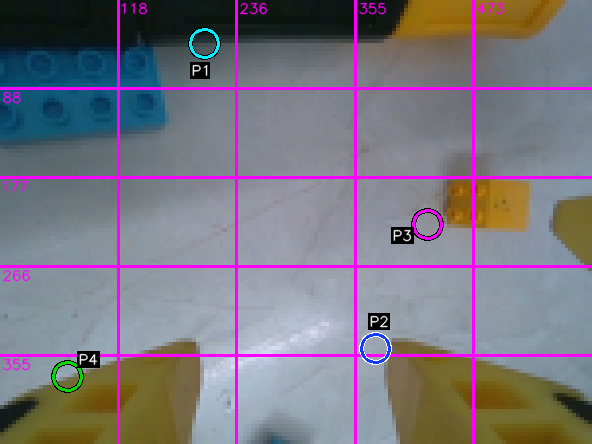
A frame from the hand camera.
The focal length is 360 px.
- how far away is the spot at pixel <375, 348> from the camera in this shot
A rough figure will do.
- 228mm
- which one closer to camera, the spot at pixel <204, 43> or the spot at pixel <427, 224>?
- The spot at pixel <204, 43>
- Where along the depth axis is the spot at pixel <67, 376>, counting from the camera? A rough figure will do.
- 158mm
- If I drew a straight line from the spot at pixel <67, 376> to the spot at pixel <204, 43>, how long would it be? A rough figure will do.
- 156mm
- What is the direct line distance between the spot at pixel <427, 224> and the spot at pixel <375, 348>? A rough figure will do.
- 88mm
